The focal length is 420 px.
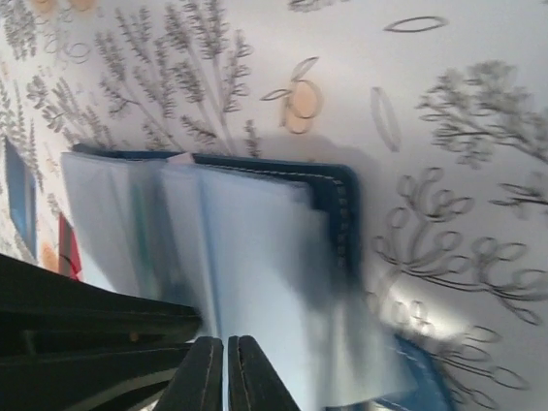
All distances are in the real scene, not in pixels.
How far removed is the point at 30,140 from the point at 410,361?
0.247 m

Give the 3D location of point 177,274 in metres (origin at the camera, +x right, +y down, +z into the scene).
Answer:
(-0.037, 0.026, 0.154)

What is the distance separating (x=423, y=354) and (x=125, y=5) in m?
0.143

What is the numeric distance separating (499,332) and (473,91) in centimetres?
4.8

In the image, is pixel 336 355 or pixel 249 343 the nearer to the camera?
pixel 249 343

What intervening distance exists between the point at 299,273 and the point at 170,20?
0.287 feet

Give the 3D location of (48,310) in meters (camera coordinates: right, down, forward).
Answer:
(-0.068, 0.032, 0.118)

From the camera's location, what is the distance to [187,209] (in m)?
0.140

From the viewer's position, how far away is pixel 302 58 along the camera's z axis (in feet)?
0.332

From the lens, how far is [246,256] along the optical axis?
0.127 meters

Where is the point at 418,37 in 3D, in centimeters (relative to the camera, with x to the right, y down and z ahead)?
(2.7, -3.2, 8.3)

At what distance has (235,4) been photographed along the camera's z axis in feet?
0.361

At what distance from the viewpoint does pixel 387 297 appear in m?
0.104

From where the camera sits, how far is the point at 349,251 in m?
0.107

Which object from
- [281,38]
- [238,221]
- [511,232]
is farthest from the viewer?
[238,221]

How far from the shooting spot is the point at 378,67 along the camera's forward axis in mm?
90

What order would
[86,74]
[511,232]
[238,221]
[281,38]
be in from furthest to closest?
1. [86,74]
2. [238,221]
3. [281,38]
4. [511,232]

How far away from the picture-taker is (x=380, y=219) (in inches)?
3.91

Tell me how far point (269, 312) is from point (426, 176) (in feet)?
0.203

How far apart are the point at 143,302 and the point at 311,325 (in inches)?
2.40

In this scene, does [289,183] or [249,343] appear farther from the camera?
[289,183]

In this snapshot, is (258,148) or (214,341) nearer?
(214,341)

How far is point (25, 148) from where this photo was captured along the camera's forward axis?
10.05 inches
